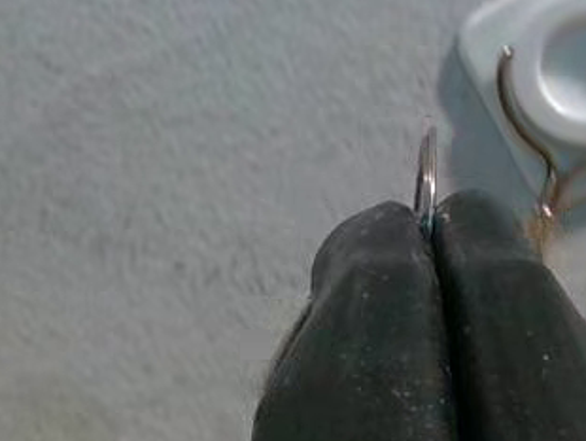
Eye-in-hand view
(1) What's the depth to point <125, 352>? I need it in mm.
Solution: around 204 mm
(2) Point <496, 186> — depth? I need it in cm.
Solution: around 15.4 cm
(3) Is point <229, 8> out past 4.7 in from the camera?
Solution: yes
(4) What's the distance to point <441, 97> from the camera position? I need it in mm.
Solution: around 158 mm
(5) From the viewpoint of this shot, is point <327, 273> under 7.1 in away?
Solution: yes
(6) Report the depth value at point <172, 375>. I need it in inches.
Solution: around 7.8 in
